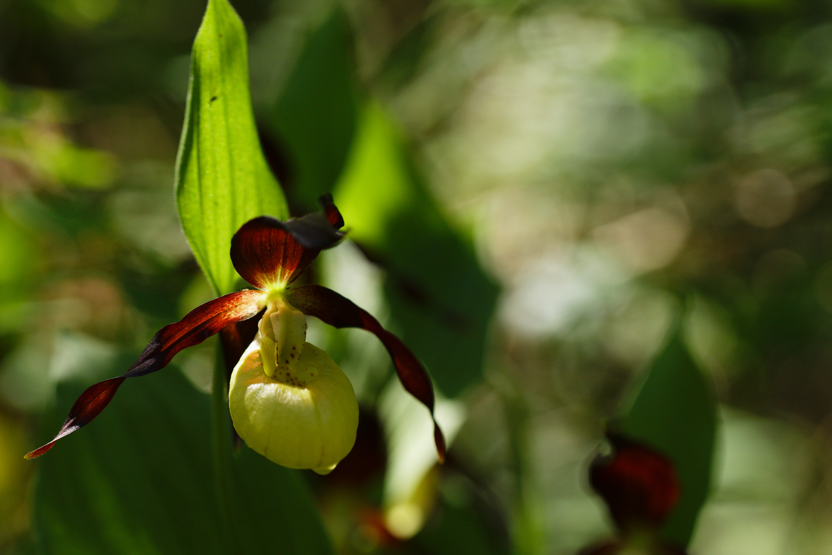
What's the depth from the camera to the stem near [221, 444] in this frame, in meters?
It's about 0.16 meters away.
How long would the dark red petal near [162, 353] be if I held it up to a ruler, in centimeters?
around 5 centimeters
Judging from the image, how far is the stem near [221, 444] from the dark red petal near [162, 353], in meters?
Straight line: 0.02 meters.
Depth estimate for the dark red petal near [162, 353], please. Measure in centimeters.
It's about 15 centimeters away.
